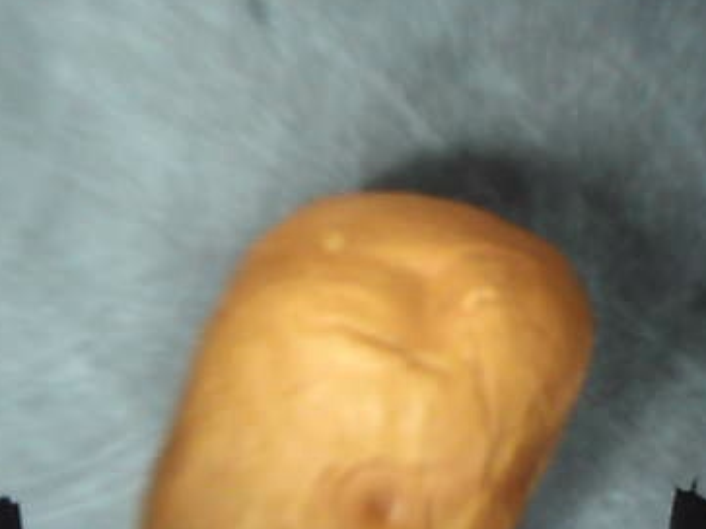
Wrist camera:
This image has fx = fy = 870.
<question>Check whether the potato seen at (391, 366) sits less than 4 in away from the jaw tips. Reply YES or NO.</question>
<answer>YES</answer>
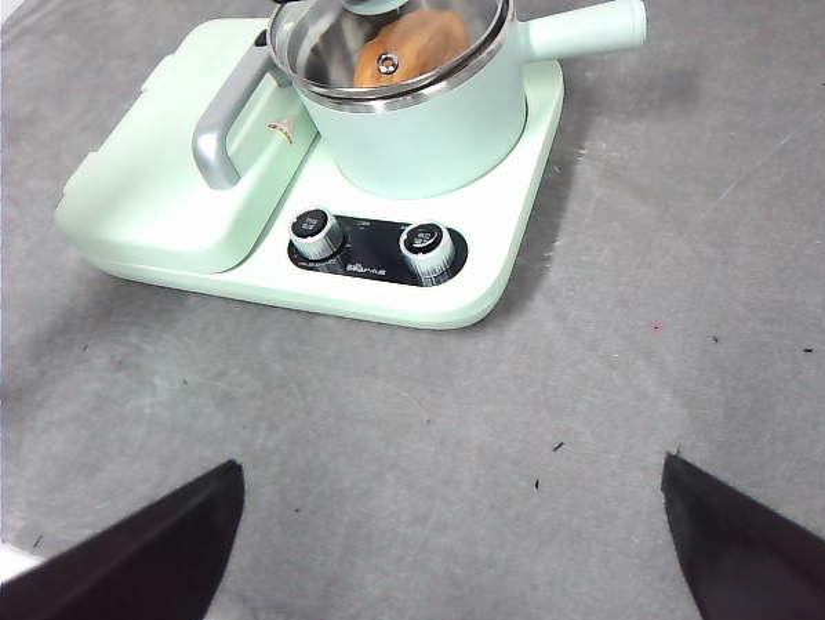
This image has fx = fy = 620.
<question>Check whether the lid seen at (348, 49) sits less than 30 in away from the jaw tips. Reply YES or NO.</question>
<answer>YES</answer>
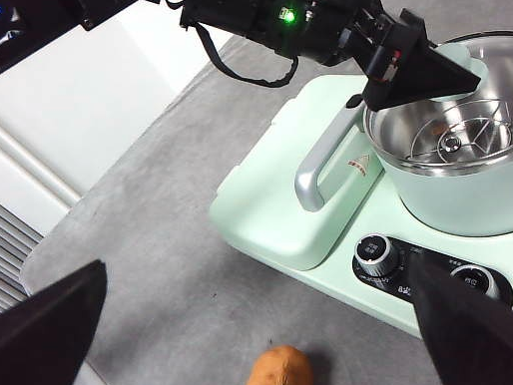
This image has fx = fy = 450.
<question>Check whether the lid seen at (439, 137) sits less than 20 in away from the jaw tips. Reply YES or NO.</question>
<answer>YES</answer>
